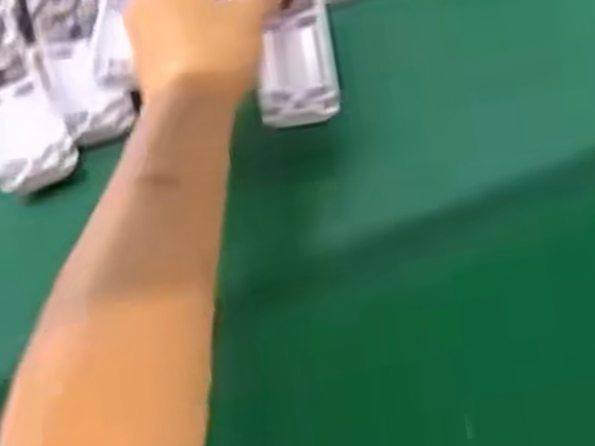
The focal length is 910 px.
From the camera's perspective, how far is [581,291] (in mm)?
970

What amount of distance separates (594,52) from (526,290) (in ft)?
0.904

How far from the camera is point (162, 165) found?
418mm

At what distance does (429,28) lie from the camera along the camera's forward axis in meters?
1.002

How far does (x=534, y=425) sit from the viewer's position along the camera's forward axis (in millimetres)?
992

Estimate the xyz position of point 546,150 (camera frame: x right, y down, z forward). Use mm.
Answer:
(278, -80, 981)

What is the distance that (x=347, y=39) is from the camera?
1.011 meters

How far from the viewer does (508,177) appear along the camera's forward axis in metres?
0.998

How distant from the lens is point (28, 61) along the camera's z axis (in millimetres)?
610

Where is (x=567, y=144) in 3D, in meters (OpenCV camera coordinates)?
(0.299, -0.087, 0.968)

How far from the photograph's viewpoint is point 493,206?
100.8 centimetres

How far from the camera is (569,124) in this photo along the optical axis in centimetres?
96.3

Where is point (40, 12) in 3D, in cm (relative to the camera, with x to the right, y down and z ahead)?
(-15.7, -13.7, 63.5)

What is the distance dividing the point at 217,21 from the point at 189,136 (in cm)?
7.4
